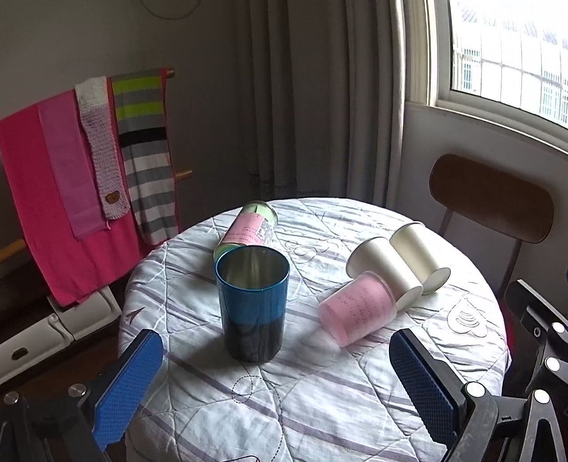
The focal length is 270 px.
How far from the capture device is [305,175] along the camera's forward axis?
48.49 inches

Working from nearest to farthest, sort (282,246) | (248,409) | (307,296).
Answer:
1. (248,409)
2. (307,296)
3. (282,246)

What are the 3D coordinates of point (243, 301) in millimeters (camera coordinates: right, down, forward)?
(-32, 56, 215)

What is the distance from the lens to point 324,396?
8.81 inches

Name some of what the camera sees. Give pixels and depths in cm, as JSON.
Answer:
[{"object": "wooden chair", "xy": [492, 200], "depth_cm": 65.3}, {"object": "round quilt-covered table", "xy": [325, 405], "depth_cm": 21.4}, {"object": "pink cup", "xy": [358, 309], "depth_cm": 25.9}]

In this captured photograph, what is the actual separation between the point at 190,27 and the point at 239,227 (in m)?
1.332

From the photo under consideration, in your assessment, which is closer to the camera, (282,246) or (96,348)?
(282,246)

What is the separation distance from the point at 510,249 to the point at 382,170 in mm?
539

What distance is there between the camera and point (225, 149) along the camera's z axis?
4.776 ft

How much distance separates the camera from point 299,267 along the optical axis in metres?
0.400

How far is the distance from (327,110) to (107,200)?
0.922 metres

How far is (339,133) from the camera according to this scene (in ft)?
3.237

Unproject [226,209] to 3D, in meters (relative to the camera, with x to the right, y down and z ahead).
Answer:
(-0.335, -0.126, 1.582)

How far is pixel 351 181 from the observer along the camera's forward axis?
1025 mm

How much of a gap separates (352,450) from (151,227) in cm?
106.2

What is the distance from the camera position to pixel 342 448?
174mm

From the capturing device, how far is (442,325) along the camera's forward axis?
0.284 metres

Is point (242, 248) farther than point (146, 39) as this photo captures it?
No
